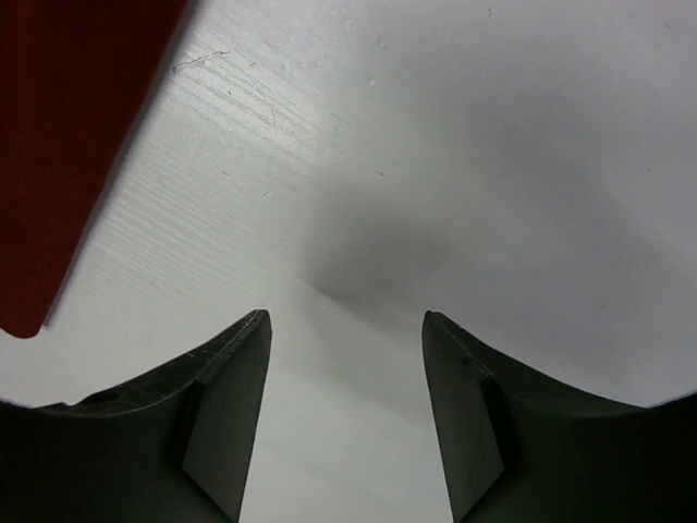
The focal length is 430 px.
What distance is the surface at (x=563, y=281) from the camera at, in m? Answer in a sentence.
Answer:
Along the camera's viewing axis, the surface at (x=563, y=281) is 0.153 m out.
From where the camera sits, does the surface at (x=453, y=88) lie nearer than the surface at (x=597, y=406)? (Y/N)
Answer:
N
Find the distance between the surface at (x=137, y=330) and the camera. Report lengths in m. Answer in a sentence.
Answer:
The distance from the camera to the surface at (x=137, y=330) comes out to 0.199 m.
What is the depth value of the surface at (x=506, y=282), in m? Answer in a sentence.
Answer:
The distance between the lens and the surface at (x=506, y=282) is 0.156 m.
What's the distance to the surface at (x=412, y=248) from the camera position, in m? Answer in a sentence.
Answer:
The surface at (x=412, y=248) has a depth from the camera of 0.156 m.
